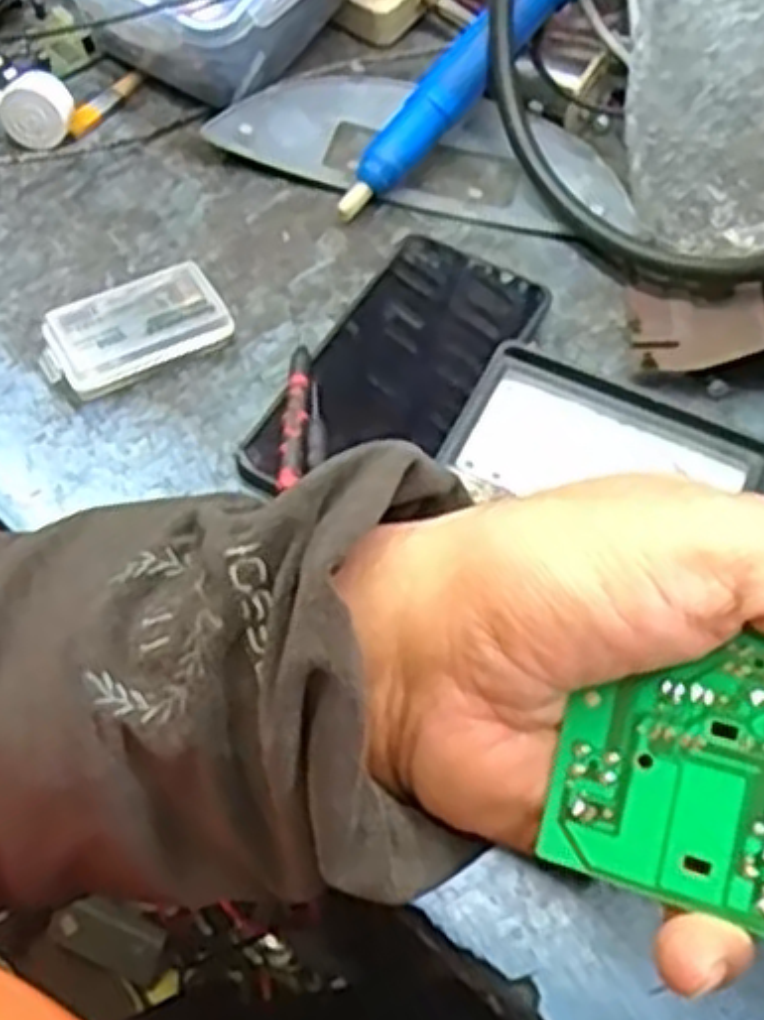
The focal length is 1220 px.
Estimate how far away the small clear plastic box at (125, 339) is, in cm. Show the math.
Endpoints: (42, 367), (224, 300)
True span ~ 9.0 cm
Span in the image = sqrt((224 - 42)**2 + (367 - 300)**2) = 194 px
Depth = focal length * true span / span in the image = 1220 * 9.0 / 194 = 56.6 cm
